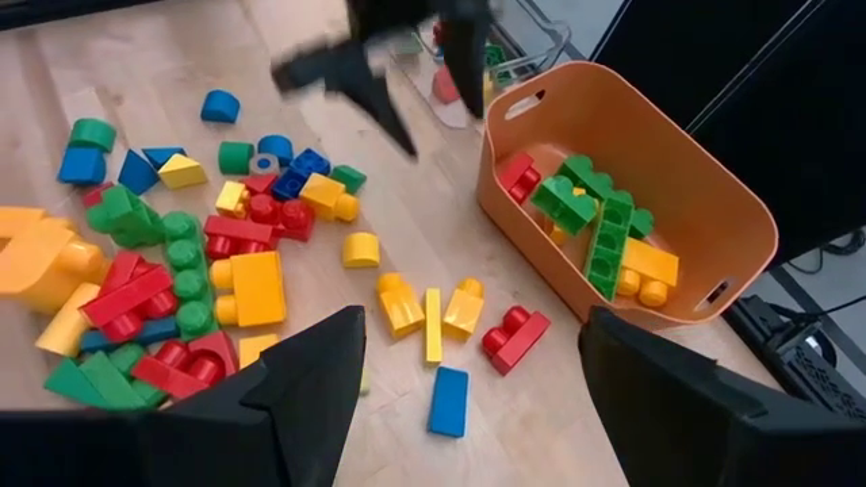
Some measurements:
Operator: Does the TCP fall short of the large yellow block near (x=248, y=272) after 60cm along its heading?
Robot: No.
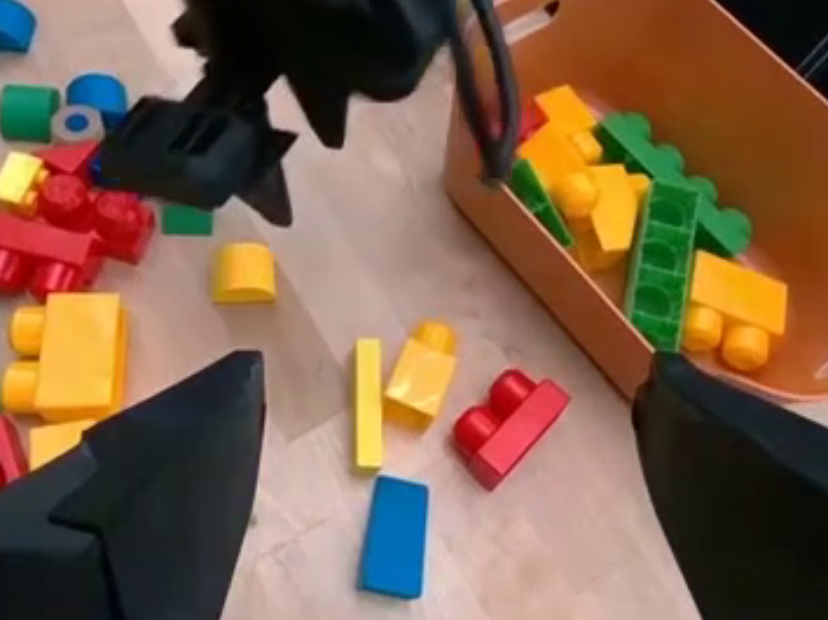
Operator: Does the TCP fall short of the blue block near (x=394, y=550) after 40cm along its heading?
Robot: No.
